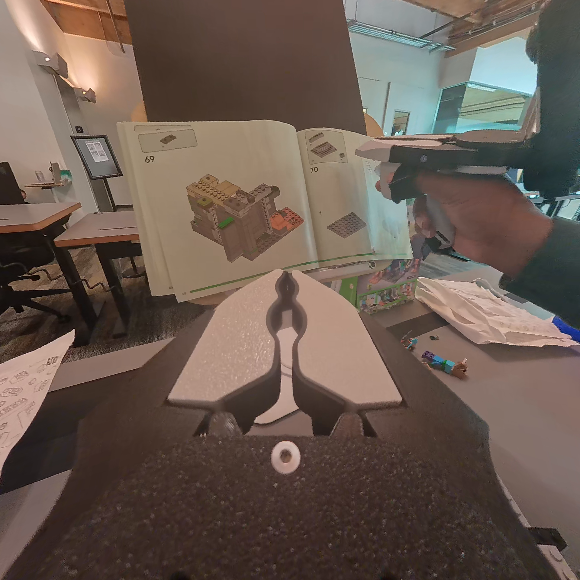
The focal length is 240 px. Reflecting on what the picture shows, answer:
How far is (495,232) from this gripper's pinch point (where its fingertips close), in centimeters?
21.2

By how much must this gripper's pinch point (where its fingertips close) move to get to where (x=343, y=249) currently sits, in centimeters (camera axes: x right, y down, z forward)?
(7.0, -4.2, 16.7)

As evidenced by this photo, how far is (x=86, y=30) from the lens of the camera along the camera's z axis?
423.7cm

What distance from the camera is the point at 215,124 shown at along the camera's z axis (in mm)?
262

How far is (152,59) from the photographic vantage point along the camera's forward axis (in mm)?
252

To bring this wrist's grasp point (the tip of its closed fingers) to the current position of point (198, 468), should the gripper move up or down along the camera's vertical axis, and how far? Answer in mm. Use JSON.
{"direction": "down", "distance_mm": 44}

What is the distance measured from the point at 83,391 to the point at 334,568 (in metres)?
0.452

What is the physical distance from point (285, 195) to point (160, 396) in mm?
254

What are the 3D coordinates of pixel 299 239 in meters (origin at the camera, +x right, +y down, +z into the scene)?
(0.011, -0.058, 0.279)

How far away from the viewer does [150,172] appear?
245 mm

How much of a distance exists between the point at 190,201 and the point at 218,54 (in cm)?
17.8

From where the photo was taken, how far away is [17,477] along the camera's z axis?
0.255 metres

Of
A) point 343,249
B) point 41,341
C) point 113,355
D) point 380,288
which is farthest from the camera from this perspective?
point 41,341

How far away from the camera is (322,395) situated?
0.067 m

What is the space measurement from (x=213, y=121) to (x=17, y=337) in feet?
7.126

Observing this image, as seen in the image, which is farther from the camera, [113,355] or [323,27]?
[113,355]

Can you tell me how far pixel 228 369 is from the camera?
0.071 meters

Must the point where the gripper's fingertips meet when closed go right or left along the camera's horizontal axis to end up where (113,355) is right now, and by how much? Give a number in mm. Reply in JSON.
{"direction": "left", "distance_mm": 302}

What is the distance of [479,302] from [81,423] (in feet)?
2.268

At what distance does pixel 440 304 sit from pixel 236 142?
0.516m

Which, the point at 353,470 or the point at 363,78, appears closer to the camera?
the point at 353,470

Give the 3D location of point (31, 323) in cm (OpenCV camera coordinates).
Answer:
(-180.2, 23.2, 169.4)

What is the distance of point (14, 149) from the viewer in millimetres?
2930

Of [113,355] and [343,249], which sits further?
[113,355]

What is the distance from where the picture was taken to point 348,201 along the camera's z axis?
1.036ft

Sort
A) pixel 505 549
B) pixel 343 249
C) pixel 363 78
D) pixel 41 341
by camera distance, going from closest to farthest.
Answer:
pixel 505 549
pixel 343 249
pixel 41 341
pixel 363 78

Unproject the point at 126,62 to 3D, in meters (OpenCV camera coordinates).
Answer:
(-3.098, -4.324, 4.617)
